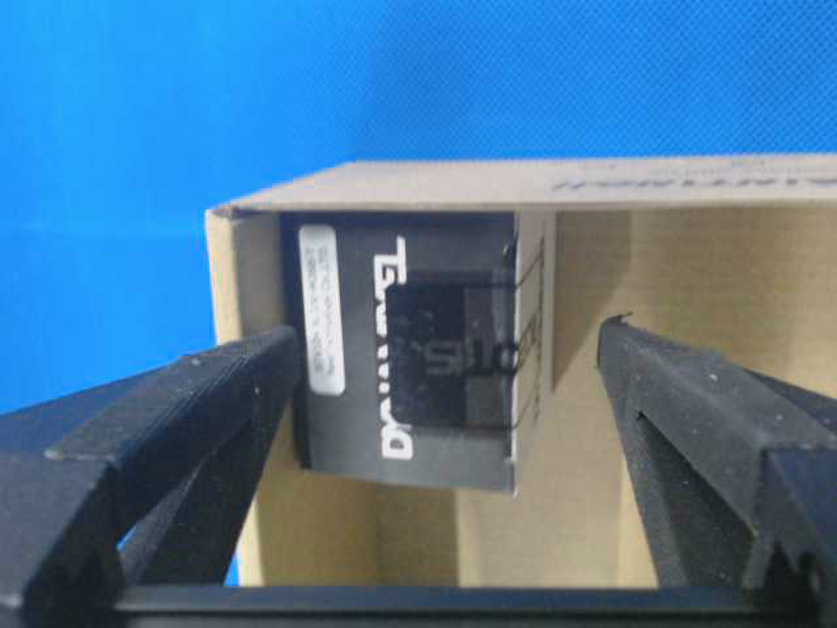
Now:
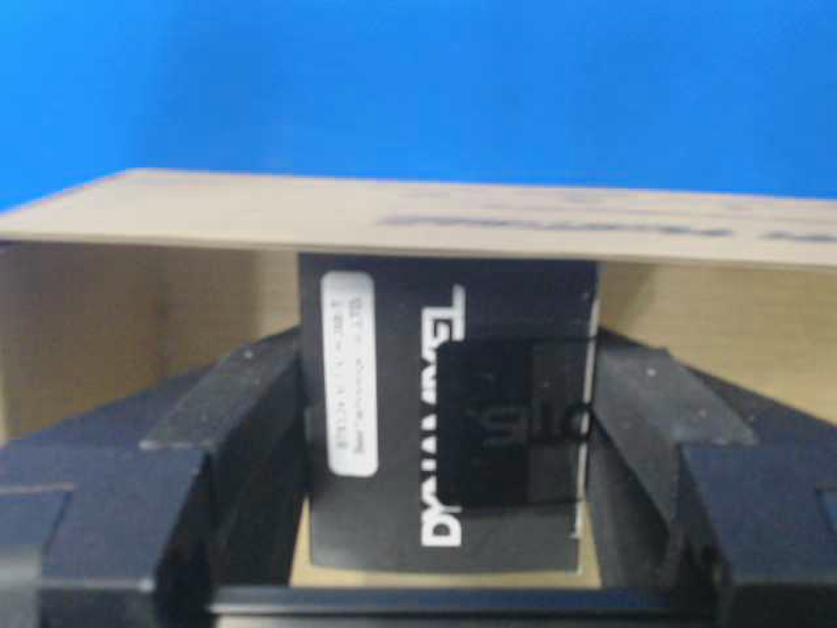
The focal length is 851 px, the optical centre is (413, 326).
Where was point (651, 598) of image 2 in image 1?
on the gripper
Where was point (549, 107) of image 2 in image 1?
[696, 61]
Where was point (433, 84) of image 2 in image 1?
[584, 49]
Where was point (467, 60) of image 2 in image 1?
[615, 24]
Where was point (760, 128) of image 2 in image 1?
out of view
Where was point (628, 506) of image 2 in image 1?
on the gripper
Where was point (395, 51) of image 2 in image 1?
[547, 23]
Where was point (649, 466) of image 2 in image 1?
on the gripper
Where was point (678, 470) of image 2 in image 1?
on the gripper
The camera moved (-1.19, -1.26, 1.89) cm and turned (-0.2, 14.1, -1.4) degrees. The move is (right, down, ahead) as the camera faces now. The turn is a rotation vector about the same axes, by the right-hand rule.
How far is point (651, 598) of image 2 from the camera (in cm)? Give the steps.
Match in image 1: it moves with the camera, so can't triangulate
Depth ~ 8.0 cm
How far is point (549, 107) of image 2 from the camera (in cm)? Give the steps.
Match in image 1: (696, 61)
Lens distortion: small
Without the rotation = (696, 61) rotated by (0.2, -14.1, 1.4) degrees = (483, 75)
Parallax in x = 483 - 549 = -66 px
Pixels from centre = 483 - 413 = 70 px
Depth = (focal length * move right - pixels from centre * move ahead) / parallax = (851 * (-1.19) - 70 * 1.89) / (-66) = (-1012.69 - 132.3) / (-66) = -1144.99 / (-66) = 17.3 cm
